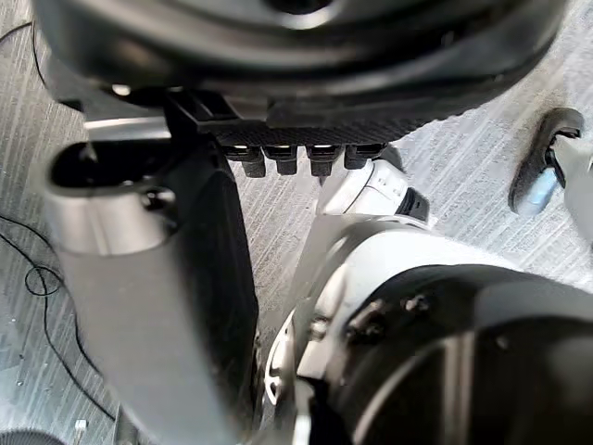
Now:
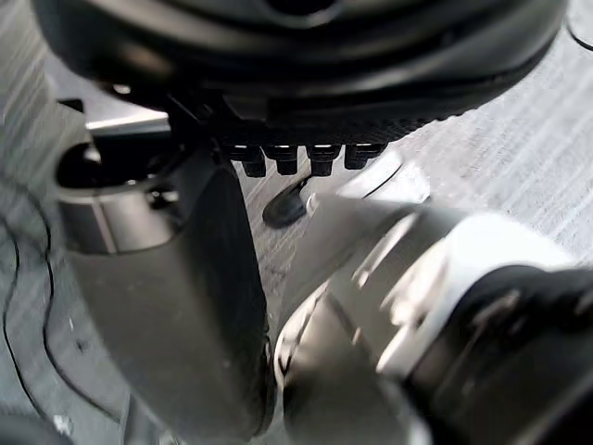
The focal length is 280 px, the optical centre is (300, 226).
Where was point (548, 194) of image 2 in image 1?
[488, 196]
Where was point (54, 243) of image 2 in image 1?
hidden
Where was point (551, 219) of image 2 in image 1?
[494, 220]
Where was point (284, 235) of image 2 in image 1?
hidden
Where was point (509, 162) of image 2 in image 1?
[443, 169]
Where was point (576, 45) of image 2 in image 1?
hidden
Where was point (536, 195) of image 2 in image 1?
[476, 198]
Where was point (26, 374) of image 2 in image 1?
[72, 368]
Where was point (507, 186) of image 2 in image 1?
[443, 193]
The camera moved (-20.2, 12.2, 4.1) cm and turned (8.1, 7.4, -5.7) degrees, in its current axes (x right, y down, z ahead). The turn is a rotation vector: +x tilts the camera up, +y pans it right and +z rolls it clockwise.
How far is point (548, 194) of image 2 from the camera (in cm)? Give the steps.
In image 1: (488, 196)
Lens distortion: small
Without the rotation = (488, 196) rotated by (-8.1, -7.4, 5.7) degrees = (439, 252)
Shift in x = 439 - 548 = -109 px
Pixels from centre = 439 - 300 = 139 px
Depth = (focal length · move right - pixels from centre · move ahead) / shift = (280 · (-20.2) - 139 · 4.1) / (-109) = (-5656 - 569.9) / (-109) = -6225.9 / (-109) = 57.1 cm
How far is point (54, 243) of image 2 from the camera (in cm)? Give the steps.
In image 1: hidden, so can't triangulate
Estimated depth ≈ 62.6 cm
